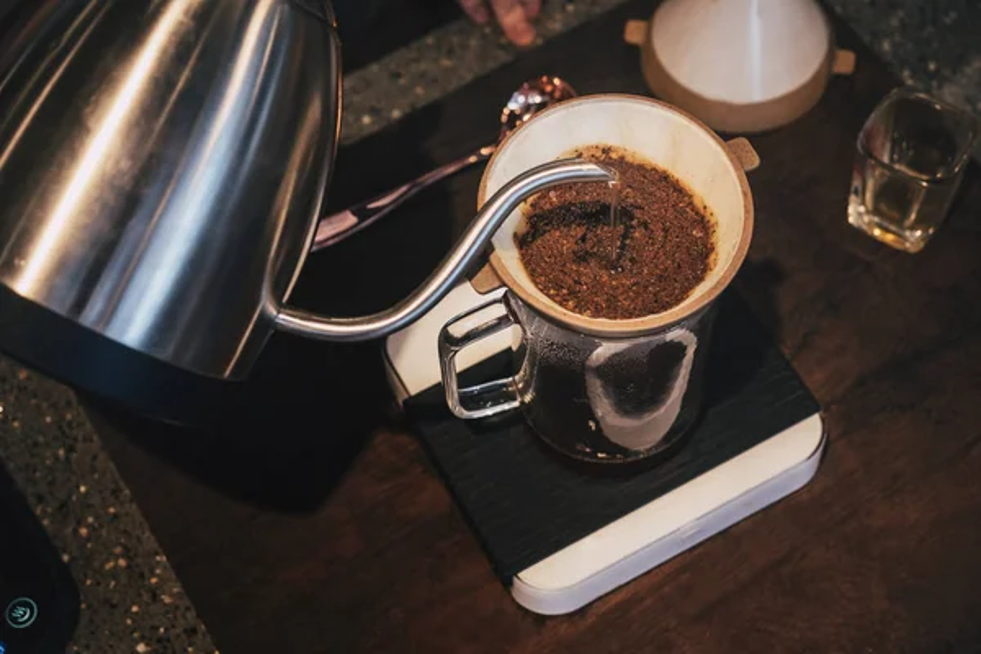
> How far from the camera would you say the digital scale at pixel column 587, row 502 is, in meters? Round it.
0.68 m, roughly.
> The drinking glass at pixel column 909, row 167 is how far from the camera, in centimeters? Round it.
Its depth is about 77 cm.
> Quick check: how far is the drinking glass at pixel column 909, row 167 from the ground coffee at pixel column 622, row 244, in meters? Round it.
Just about 0.20 m.
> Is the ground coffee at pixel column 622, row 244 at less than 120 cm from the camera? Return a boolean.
true
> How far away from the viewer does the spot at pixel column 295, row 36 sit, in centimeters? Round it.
Maybe 53 cm.
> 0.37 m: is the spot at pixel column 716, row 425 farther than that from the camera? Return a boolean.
true
